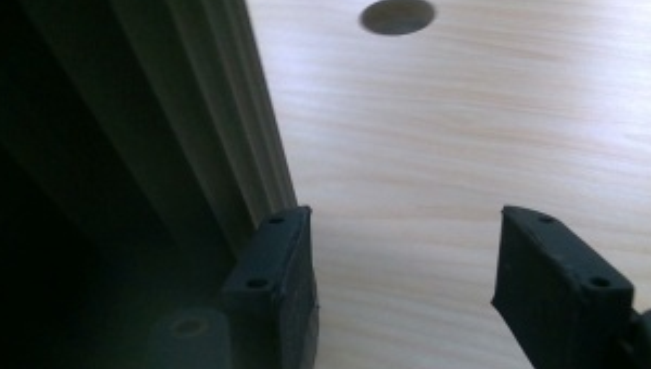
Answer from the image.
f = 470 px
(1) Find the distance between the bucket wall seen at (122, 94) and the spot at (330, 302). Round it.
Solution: Just about 5 inches.
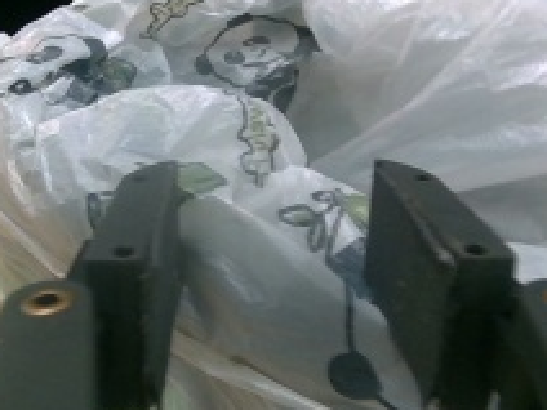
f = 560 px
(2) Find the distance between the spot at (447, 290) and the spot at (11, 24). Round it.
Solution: Just about 67 inches.
